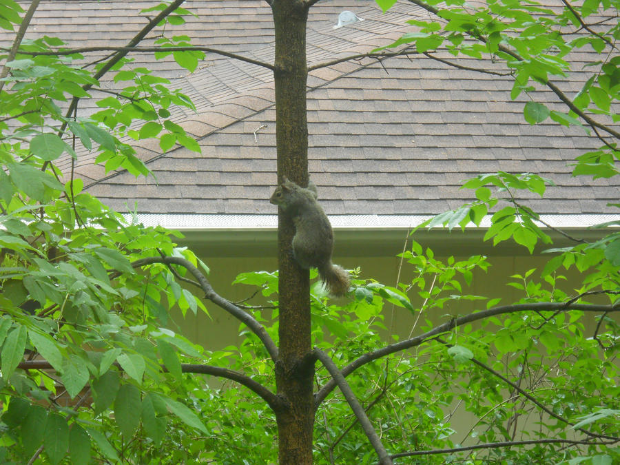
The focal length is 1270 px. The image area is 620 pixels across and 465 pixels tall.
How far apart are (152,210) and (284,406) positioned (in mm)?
4618

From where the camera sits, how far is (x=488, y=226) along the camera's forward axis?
8133mm

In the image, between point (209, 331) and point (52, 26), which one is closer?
point (209, 331)

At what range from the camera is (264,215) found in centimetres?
845

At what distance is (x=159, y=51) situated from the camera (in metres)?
3.91

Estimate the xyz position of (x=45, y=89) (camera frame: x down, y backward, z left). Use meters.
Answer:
(-0.39, -3.49, 0.73)

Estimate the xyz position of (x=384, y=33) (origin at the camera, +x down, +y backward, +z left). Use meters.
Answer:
(-1.88, -11.98, -0.70)

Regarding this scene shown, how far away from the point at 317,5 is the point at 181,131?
10218mm

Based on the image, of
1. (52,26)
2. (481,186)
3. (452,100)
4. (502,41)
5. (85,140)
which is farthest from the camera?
(52,26)

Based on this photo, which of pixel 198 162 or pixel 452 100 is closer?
pixel 198 162

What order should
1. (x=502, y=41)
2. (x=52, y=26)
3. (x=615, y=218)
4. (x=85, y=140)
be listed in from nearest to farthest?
(x=85, y=140) < (x=502, y=41) < (x=615, y=218) < (x=52, y=26)

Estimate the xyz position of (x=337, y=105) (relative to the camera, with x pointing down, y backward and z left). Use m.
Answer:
(-1.06, -10.56, -0.23)

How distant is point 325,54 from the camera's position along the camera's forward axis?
38.4ft

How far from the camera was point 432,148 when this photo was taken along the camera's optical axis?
9.96m

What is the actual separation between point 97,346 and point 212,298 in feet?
4.55

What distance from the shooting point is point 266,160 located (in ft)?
31.0

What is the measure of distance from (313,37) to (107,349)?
1026 cm

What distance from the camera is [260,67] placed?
40.8ft

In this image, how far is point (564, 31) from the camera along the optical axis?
1297cm

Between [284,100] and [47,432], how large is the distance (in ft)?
5.82

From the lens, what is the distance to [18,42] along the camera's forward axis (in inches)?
139

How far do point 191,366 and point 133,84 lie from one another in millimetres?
10052

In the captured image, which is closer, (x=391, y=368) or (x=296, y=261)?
(x=296, y=261)
